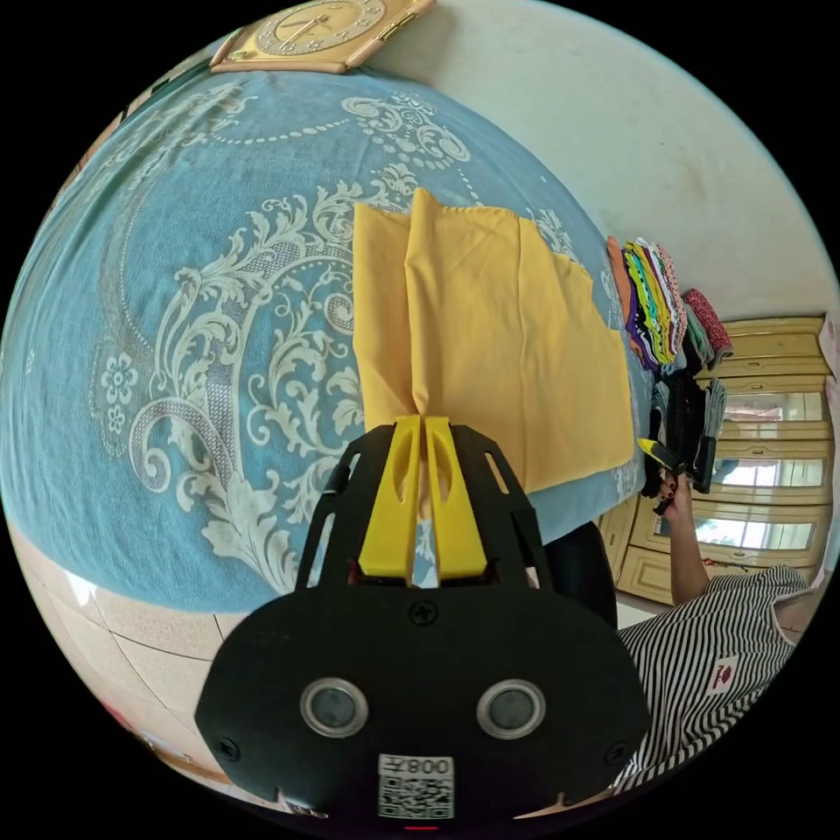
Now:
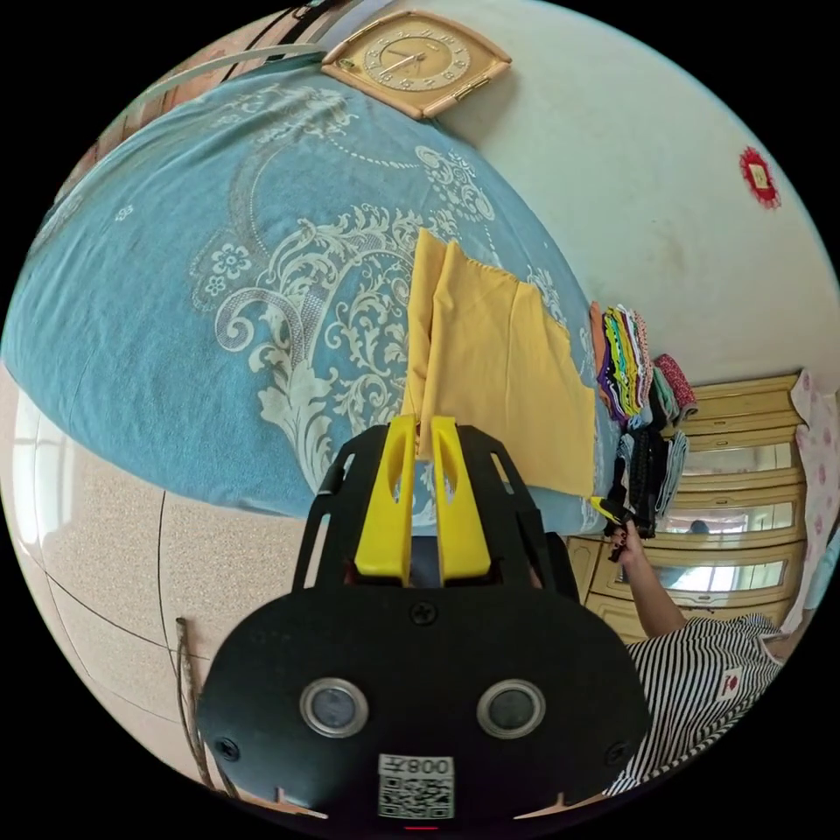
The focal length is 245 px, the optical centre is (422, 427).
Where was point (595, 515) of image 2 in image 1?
[632, 484]
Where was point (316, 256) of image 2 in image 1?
[206, 319]
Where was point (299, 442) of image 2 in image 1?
[262, 566]
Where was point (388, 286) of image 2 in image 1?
[320, 314]
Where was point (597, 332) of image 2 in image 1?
[619, 273]
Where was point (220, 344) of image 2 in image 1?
[147, 487]
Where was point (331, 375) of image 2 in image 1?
[271, 481]
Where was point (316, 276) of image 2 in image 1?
[211, 352]
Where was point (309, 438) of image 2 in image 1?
[271, 560]
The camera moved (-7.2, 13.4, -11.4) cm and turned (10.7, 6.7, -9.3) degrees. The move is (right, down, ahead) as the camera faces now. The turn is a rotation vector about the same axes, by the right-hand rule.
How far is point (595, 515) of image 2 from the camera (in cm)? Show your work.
In image 1: (632, 484)
Lens distortion: too large to triangulate
Depth ~ 99.3 cm
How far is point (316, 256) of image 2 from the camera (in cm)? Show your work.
In image 1: (206, 319)
Lens distortion: too large to triangulate
Depth ~ 29.1 cm
